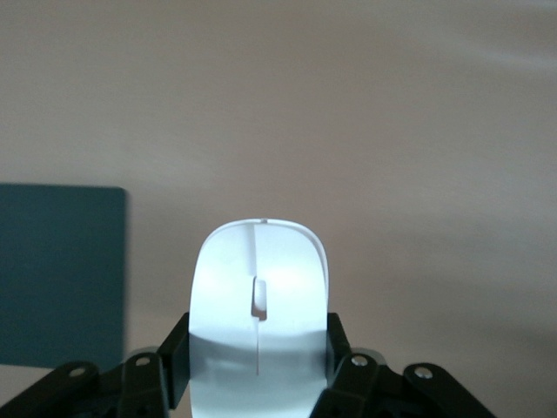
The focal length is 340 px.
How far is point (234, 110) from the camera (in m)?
0.348
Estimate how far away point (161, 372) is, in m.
0.108
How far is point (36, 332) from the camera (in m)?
0.375
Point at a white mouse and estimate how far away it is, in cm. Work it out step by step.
Position in the image: (258, 279)
Endpoints: (190, 318), (325, 318)
Span in the image = 325 - 190 = 135 px
Actual span: about 5.6 cm
Distance = focal length * actual span / span in the image = 340 * 5.6 / 135 = 14.1 cm
